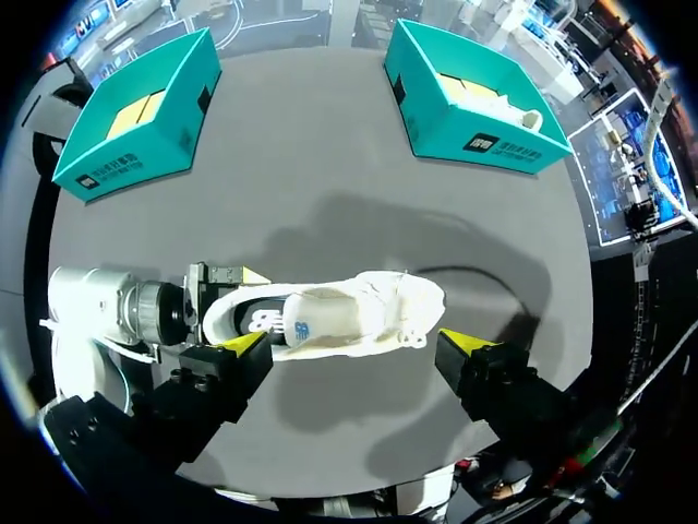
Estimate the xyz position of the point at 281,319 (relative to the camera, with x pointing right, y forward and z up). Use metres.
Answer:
(-0.086, 0.258, -0.080)

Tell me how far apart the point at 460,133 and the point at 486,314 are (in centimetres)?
30.6

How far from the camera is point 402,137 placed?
1.251 ft

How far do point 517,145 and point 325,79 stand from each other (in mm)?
406

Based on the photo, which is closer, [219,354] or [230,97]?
[219,354]

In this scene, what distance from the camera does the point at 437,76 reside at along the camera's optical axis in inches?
9.94

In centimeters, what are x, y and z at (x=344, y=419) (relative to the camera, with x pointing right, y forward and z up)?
(-1.5, 27.9, -25.1)

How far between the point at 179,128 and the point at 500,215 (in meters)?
0.59

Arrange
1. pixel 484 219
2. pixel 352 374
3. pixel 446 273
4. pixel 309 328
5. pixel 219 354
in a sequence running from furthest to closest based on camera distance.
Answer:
pixel 484 219
pixel 446 273
pixel 352 374
pixel 309 328
pixel 219 354

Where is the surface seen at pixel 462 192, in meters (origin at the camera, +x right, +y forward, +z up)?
(0.198, 0.380, 0.108)

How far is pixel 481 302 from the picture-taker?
0.35 m

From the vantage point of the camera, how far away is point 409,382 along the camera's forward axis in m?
0.30

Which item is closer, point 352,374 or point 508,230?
point 352,374

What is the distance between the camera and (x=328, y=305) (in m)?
0.27

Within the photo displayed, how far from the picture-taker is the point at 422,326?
270mm

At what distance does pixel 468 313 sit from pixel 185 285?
41.3cm

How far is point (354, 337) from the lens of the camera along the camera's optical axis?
0.883 feet

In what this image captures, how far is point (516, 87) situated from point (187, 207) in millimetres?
816

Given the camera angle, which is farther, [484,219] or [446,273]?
[484,219]

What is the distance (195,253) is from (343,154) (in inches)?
11.07

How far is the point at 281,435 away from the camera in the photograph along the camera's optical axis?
0.847 ft

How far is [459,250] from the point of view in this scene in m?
0.36

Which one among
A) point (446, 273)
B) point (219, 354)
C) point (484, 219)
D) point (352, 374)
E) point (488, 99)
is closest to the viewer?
point (219, 354)
